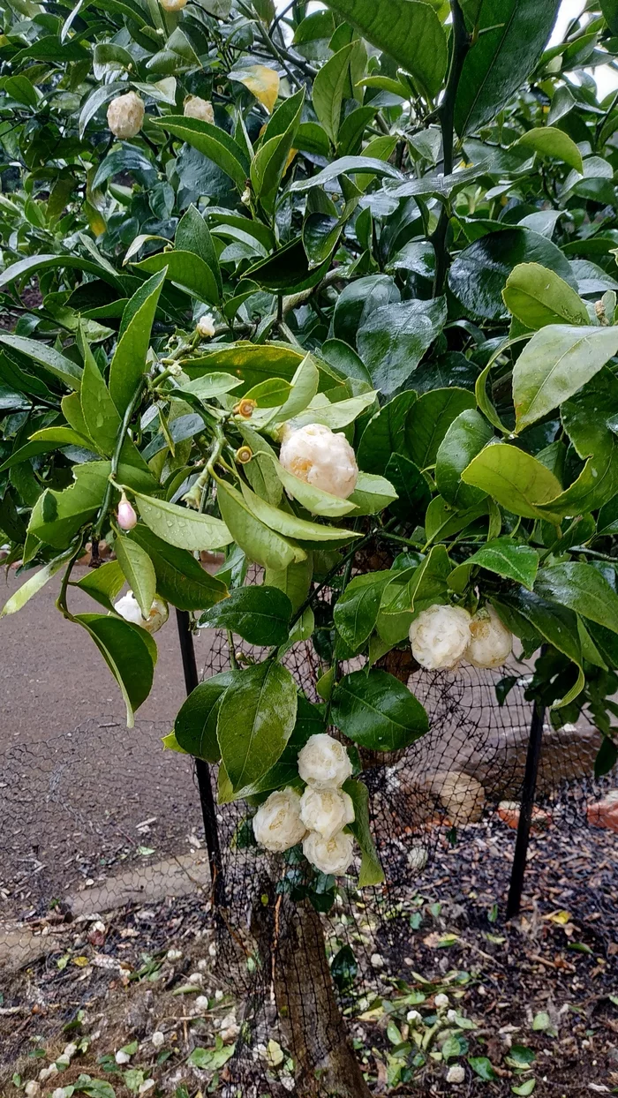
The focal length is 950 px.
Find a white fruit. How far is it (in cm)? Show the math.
Location: (320, 459)
Edge pixels: (287, 435), (355, 485)
Apparent size = sqrt((355 - 287)^2 + (485 - 435)^2) = 84 px
Physical size: about 5.4 cm
Depth = focal length * physical size / apparent size = 950 * 5.4 / 84 = 61.1 cm
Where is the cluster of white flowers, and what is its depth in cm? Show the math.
Location: (312, 809)
Edge pixels: (307, 860), (325, 733)
Apparent size = sqrt((325 - 307)^2 + (860 - 733)^2) = 128 px
Physical size: about 11.8 cm
Depth = focal length * physical size / apparent size = 950 * 11.8 / 128 = 87.6 cm
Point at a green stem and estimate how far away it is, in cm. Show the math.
Location: (116, 460)
Edge pixels: (94, 539), (143, 377)
Apparent size = sqrt((143 - 94)^2 + (539 - 377)^2) = 169 px
Physical size: about 12.0 cm
Depth = focal length * physical size / apparent size = 950 * 12.0 / 169 = 67.5 cm
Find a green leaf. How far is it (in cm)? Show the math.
Location: (134, 342)
Edge pixels: (117, 410), (154, 274)
Apparent size = sqrt((154 - 117)^2 + (410 - 274)^2) = 141 px
Physical size: about 9.8 cm
Depth = focal length * physical size / apparent size = 950 * 9.8 / 141 = 66.0 cm
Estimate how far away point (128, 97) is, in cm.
114.9
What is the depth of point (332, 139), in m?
0.953
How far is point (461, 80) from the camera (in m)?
0.754
